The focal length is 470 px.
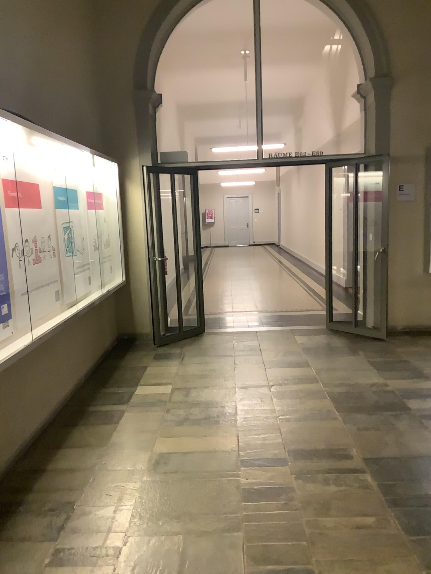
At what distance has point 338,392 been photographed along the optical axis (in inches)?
156

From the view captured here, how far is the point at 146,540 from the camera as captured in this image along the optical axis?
7.52ft

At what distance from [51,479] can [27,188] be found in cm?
192

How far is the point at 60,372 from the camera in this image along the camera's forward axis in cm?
391

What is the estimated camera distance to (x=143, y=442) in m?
3.28

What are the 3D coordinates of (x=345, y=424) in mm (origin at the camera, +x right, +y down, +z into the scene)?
(942, 1029, 3398)

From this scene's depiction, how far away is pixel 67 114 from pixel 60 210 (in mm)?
984

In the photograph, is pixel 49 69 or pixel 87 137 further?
pixel 87 137

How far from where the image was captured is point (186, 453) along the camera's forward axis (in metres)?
3.10

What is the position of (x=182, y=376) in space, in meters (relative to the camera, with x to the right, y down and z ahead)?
(-0.31, 0.92, 4.55)

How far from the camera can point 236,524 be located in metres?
2.38

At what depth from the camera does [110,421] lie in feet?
11.9

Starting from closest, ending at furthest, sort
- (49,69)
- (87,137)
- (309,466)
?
(309,466), (49,69), (87,137)

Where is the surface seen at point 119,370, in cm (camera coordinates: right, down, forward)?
(-98, 91, 483)

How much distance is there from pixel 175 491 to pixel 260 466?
21.6 inches

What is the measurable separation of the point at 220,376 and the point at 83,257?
1.73 m

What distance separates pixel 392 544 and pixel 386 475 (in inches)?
22.8

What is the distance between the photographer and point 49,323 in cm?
358

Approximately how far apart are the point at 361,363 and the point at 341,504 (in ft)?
7.67

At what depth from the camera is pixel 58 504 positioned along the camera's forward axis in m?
2.60

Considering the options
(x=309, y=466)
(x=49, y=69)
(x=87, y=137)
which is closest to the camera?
(x=309, y=466)

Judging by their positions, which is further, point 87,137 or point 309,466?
point 87,137
